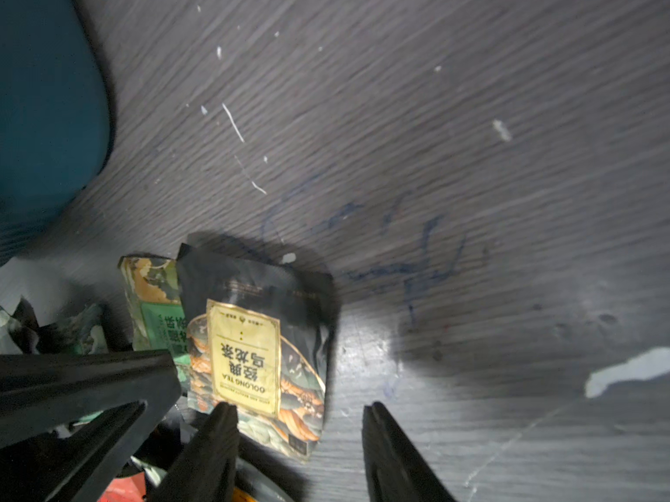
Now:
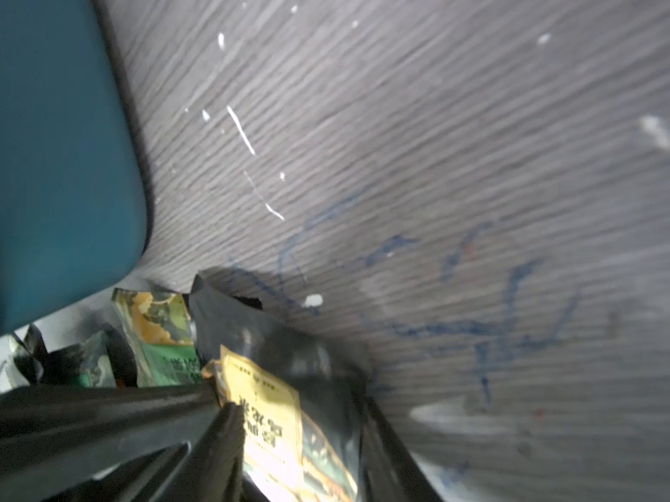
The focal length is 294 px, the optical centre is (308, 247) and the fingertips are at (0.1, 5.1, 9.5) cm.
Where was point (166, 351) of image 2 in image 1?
[162, 309]
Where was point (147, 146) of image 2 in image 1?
[150, 134]
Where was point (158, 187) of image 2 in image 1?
[158, 169]
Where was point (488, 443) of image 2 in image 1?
[415, 356]
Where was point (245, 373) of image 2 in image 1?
[232, 318]
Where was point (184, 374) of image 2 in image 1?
[174, 331]
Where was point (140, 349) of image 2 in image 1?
[139, 310]
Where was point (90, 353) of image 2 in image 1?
[83, 324]
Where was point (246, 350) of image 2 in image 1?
[232, 297]
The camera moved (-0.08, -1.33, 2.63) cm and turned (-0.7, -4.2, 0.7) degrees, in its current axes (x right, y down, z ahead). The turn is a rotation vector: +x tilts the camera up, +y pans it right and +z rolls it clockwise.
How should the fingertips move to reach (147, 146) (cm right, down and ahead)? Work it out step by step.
Match in image 1: (150, 134)
Lens distortion: small
Corrected for the turn = (150, 134) rotated by (0.7, 4.2, -0.7) degrees = (175, 136)
Shift in x = 175 − 147 = 28 px
Pixels from centre = 175 − 308 = -133 px
Depth = (focal length × move right − pixels from centre × move ahead) / shift = (294 × (-0.08) − (-133) × 2.63) / 28 = (-23.52 − (-349.79)) / 28 = 326.27 / 28 = 11.7 cm
Right of the camera ≈ -6.4 cm
Down from the camera ≈ -3.7 cm
From the fingertips = (right, down, depth) − fingertips = (-6.4, -3.7, 11.7) − (0.1, 5.1, 9.5) = (-6.5, -8.8, 2.2) cm
If I closed now, would that point be between the fingertips? no
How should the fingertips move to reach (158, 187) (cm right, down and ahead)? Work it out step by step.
Match in image 1: (158, 169)
Lens distortion: small
Corrected for the turn = (158, 169) rotated by (0.7, 4.2, -0.7) degrees = (183, 169)
Shift in x = 183 − 158 = 25 px
Pixels from centre = 183 − 308 = -125 px
Depth = (focal length × move right − pixels from centre × move ahead) / shift = (294 × (-0.08) − (-125) × 2.63) / 25 = (-23.52 − (-328.75)) / 25 = 305.23 / 25 = 12.2 cm
Right of the camera ≈ -6.2 cm
Down from the camera ≈ -2.3 cm
From the fingertips = (right, down, depth) − fingertips = (-6.2, -2.3, 12.2) − (0.1, 5.1, 9.5) = (-6.3, -7.4, 2.7) cm
If I closed now, would that point be between the fingertips? no
